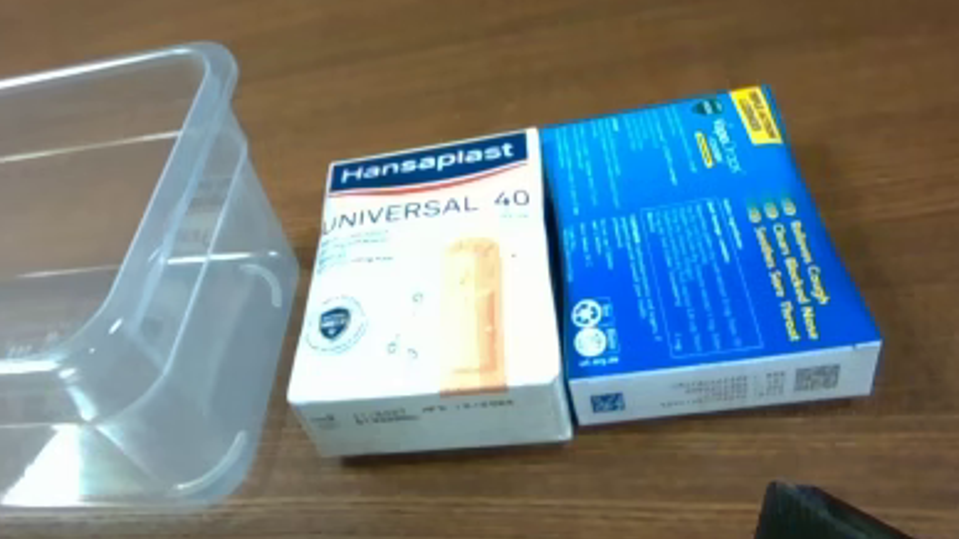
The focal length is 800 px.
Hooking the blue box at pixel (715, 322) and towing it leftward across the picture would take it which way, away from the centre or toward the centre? toward the centre
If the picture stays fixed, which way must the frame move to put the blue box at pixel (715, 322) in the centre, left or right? right
